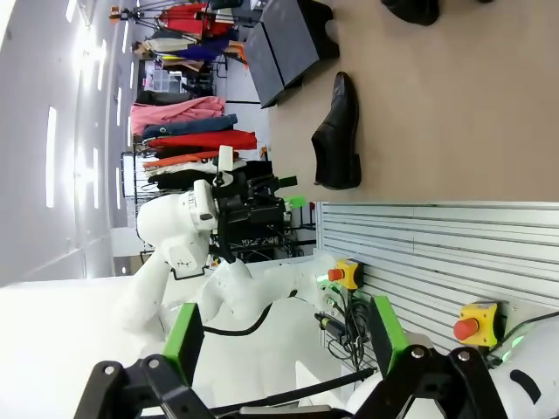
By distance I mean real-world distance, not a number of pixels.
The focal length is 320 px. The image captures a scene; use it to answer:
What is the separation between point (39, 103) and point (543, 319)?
4.052 meters

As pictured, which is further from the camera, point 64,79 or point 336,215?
point 64,79

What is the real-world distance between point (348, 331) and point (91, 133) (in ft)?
15.774

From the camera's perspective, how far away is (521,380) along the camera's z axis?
0.856 feet

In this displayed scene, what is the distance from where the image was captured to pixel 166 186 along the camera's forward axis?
2.038 metres

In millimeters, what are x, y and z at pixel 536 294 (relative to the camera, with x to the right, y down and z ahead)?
(453, 141, 420)

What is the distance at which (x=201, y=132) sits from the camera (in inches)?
81.50

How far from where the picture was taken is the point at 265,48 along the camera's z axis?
908 millimetres

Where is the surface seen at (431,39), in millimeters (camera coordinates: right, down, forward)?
(259, -303, 448)

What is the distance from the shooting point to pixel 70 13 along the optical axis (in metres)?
2.957

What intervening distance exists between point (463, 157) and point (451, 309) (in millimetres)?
370

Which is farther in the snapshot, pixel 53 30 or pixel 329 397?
pixel 53 30

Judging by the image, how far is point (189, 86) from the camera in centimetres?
660.6

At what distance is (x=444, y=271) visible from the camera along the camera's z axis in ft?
2.123

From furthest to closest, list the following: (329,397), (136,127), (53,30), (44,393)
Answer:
(53,30), (136,127), (44,393), (329,397)

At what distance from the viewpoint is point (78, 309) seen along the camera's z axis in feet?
4.184

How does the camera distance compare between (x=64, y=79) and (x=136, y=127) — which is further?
(x=64, y=79)

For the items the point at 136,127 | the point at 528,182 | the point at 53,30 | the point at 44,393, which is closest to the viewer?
the point at 528,182

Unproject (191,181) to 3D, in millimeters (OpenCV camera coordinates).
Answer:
(-599, -229, 2078)

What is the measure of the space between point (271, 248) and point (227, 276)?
2.520 m

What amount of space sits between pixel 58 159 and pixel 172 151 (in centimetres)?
221.5

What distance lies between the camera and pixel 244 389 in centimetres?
205.1

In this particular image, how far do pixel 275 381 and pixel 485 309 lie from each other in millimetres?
1981
